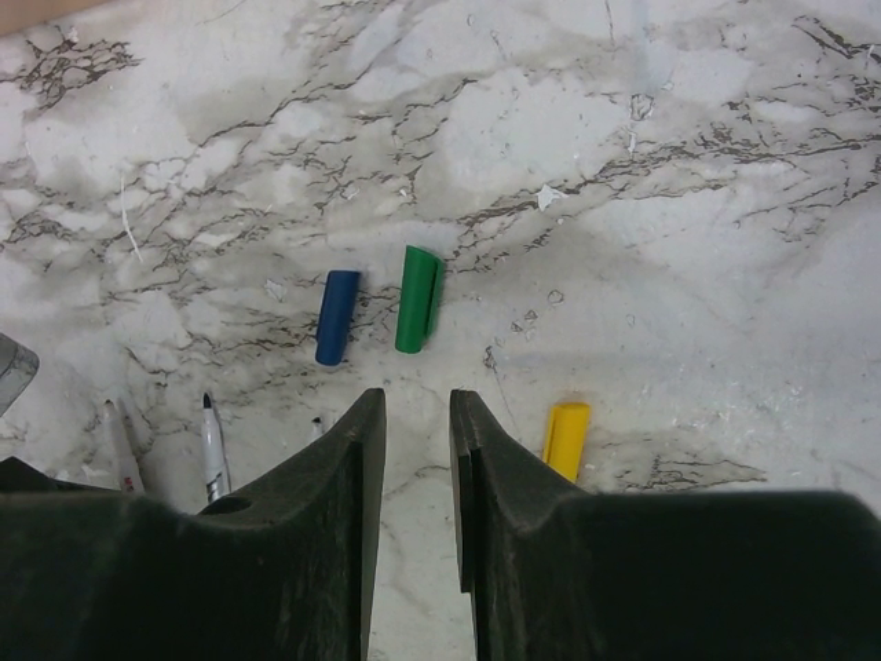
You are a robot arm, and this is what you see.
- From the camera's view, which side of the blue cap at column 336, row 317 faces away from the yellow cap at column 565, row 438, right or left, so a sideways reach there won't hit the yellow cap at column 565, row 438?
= left
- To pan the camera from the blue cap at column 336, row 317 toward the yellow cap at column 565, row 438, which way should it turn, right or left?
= right
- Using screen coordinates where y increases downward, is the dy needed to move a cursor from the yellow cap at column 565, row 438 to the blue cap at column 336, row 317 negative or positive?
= negative
